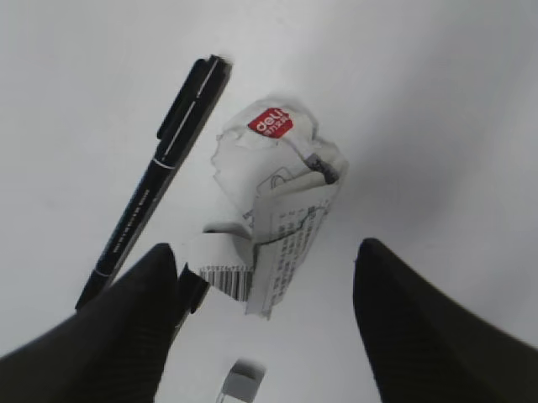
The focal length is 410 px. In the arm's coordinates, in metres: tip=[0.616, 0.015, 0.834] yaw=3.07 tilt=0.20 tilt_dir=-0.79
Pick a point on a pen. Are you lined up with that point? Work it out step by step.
Pen: at (204, 84)
Going straight down, the gripper lands at: (277, 233)
Error right in the picture ≈ -0.033 m
Error up in the picture ≈ 0.051 m
Picture right, in the arm's axes = (cos(yaw), sin(yaw)) = (cos(3.07), sin(3.07)) = (-0.997, 0.072)
Picture up, in the arm's axes = (-sin(yaw), cos(yaw)) = (-0.072, -0.997)
Move = error right * picture right + error up * picture up = -0.033 * (-0.997, 0.072) + 0.051 * (-0.072, -0.997) = (0.029, -0.053) m
Goal = tip + move = (0.616, 0.015) + (0.029, -0.053) = (0.645, -0.038) m
Distance to move = sqrt(0.029^2 + (-0.053)^2) = 0.060 m
Lined up (within 0.02 m)? 0.060 >= 0.02, so no
